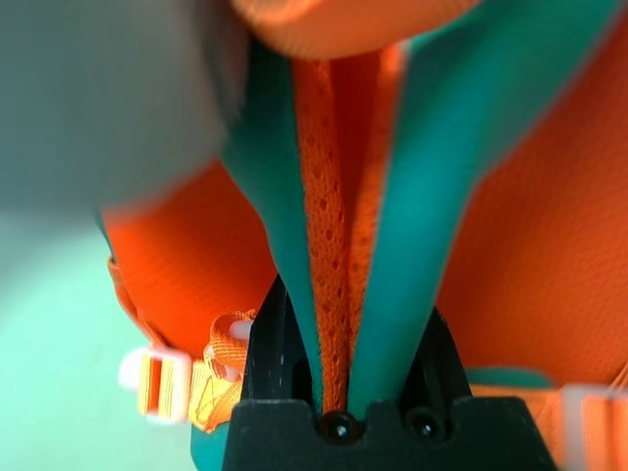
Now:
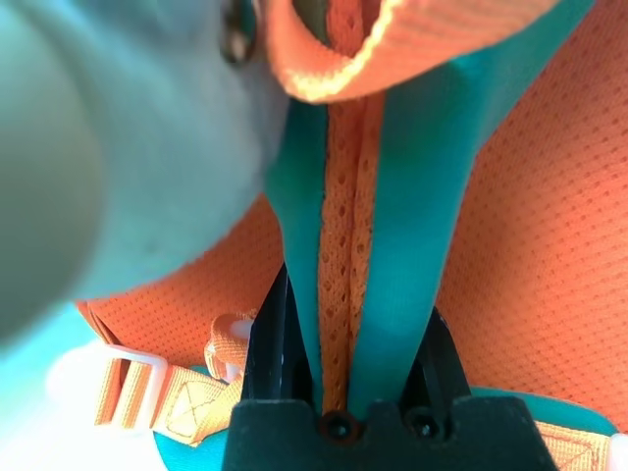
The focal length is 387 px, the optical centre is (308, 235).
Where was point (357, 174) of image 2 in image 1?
moved
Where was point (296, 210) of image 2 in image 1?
moved
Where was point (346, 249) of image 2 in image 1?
moved
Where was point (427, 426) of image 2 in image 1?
on the gripper
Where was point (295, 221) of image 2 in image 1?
moved
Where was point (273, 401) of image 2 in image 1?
on the gripper
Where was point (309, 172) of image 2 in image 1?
moved
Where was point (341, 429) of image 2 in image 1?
on the gripper
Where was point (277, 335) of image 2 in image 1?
on the gripper
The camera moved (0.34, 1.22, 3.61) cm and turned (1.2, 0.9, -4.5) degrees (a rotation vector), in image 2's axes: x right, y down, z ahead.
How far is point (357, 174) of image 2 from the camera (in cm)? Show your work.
Same point in image 1: it moved, so can't triangulate
Depth: about 6.1 cm
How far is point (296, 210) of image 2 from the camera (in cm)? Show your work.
Same point in image 1: it moved, so can't triangulate
Depth: about 6.6 cm
